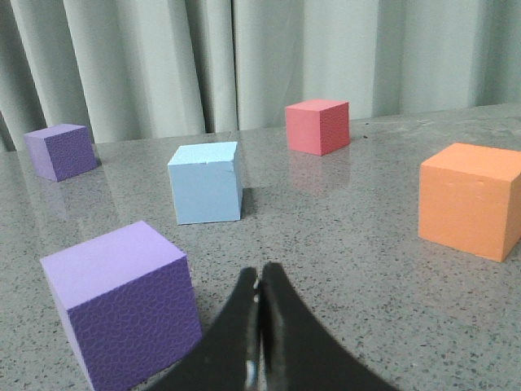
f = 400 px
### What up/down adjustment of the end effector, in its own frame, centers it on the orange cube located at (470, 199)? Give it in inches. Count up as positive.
-1.4

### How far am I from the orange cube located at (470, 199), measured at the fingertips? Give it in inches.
8.5

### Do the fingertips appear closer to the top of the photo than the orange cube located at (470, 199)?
no

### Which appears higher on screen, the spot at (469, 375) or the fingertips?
the fingertips

